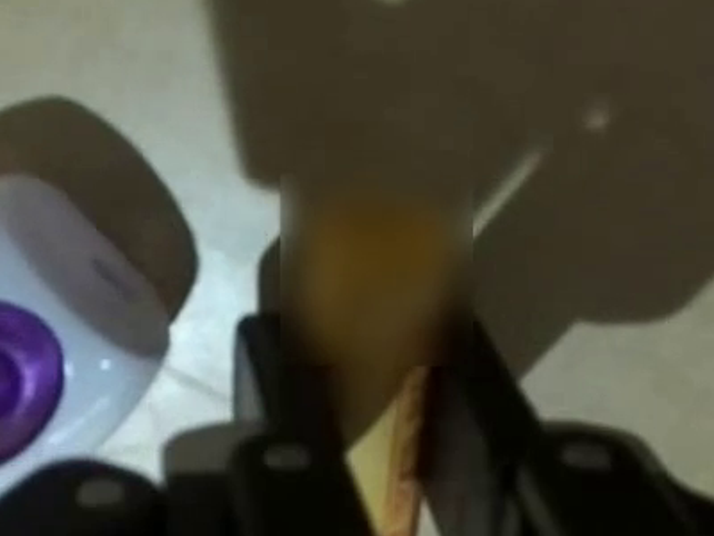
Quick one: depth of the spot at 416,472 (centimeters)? 16.7 cm
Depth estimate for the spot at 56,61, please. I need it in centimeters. 16.6 cm
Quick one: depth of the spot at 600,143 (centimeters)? 16.7 cm
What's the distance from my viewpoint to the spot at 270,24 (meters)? 0.162 m
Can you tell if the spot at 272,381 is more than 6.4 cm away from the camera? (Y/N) Y
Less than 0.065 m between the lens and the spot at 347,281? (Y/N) N
